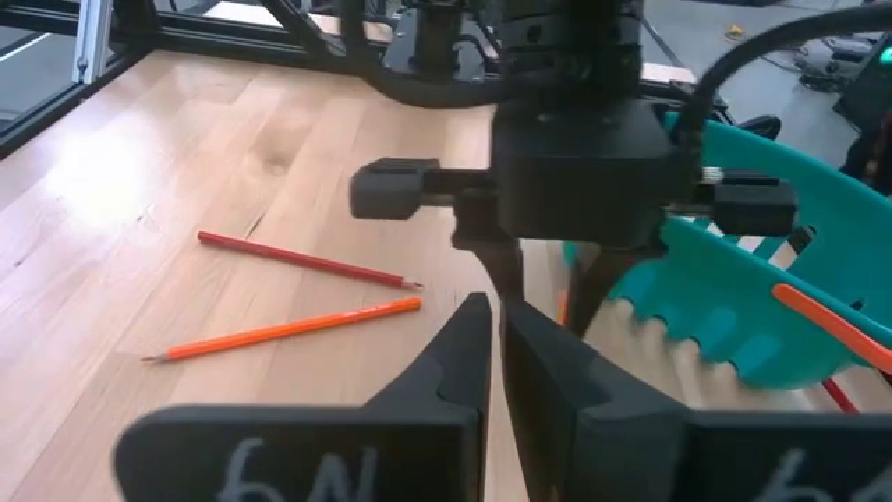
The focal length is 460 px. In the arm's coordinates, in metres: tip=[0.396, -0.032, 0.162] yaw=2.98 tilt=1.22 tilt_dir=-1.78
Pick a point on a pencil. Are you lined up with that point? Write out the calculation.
Pencil: at (252, 336)
Going straight down, the gripper lands: below the image
Gap right in the image ~ -0.113 m
Gap up in the image ~ 0.111 m
Image right, in the arm's axes = (cos(yaw), sin(yaw)) = (cos(2.98), sin(2.98)) = (-0.987, 0.161)
Image up, in the arm's axes = (-sin(yaw), cos(yaw)) = (-0.161, -0.987)
Move = gap right * image right + gap up * image up = -0.113 * (-0.987, 0.161) + 0.111 * (-0.161, -0.987) = (0.094, -0.128) m
Target = tip + move = (0.396, -0.032) + (0.094, -0.128) = (0.490, -0.160) m
Length of the move = sqrt(0.094**2 + (-0.128)**2) = 0.159 m
Lined up (within 0.02 m)? 0.159 >= 0.02, so no
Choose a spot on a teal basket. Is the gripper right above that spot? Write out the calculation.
Teal basket: at (795, 321)
Going straight down, the gripper lands: below the image
Gap right in the image ~ 0.200 m
Gap up in the image ~ 0.096 m
Image right, in the arm's axes = (cos(yaw), sin(yaw)) = (cos(2.98), sin(2.98)) = (-0.987, 0.161)
Image up, in the arm's axes = (-sin(yaw), cos(yaw)) = (-0.161, -0.987)
Move = gap right * image right + gap up * image up = 0.200 * (-0.987, 0.161) + 0.096 * (-0.161, -0.987) = (-0.213, -0.063) m
Target = tip + move = (0.396, -0.032) + (-0.213, -0.063) = (0.183, -0.095) m
Length of the move = sqrt((-0.213)**2 + (-0.063)**2) = 0.222 m
Lined up (within 0.02 m)? 0.222 >= 0.02, so no
